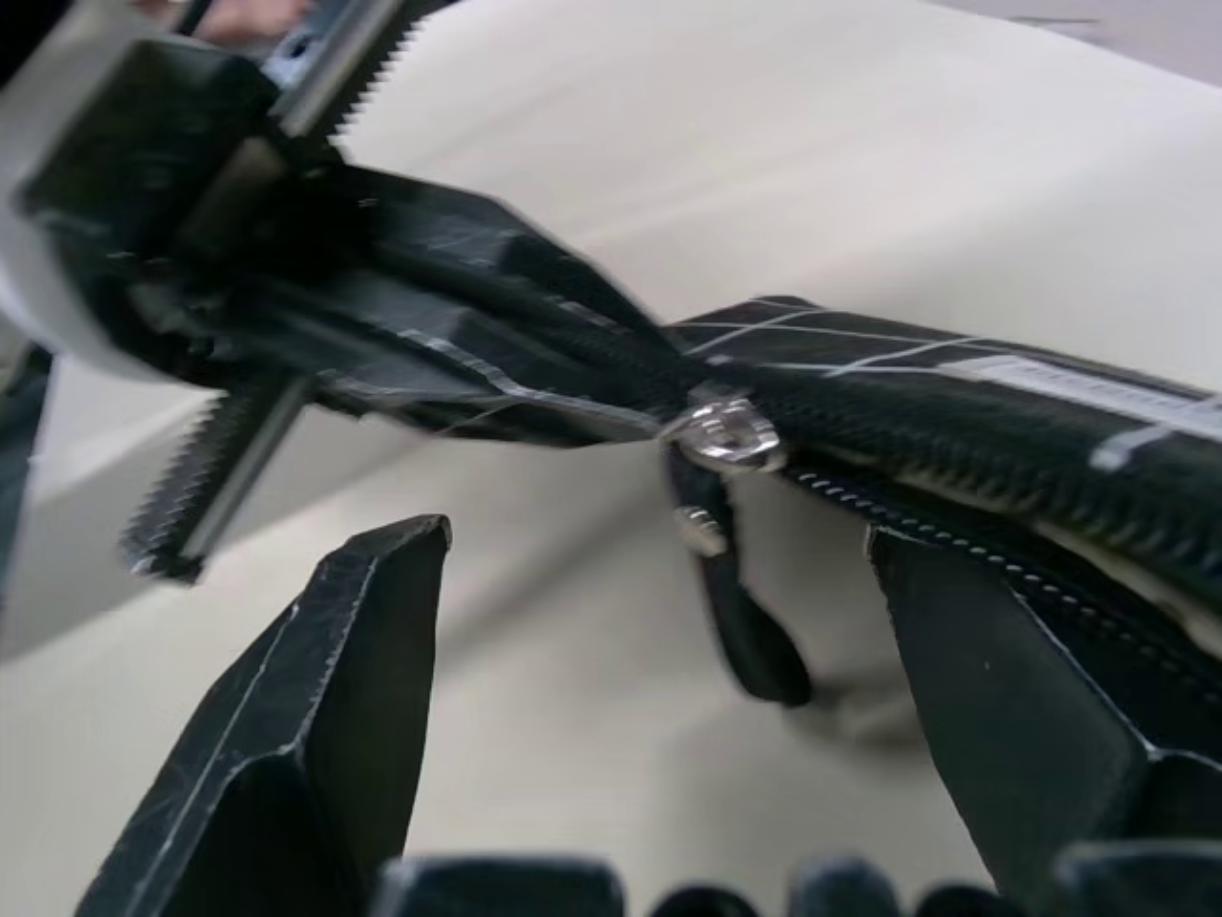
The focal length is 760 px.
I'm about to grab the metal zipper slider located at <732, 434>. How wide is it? around 12 mm
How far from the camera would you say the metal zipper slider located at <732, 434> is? around 89 mm
